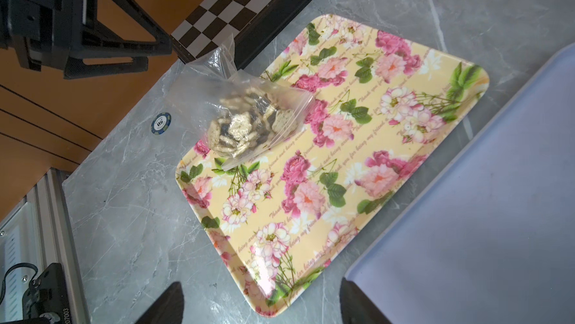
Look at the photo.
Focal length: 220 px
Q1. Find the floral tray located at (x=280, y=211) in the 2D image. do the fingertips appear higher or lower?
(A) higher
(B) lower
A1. (B) lower

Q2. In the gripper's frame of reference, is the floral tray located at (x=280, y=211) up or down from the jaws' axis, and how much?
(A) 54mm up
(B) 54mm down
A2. (B) 54mm down

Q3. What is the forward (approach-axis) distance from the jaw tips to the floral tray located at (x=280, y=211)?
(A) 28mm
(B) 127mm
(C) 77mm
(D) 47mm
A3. (B) 127mm

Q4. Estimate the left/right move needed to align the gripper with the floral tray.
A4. 18mm right.

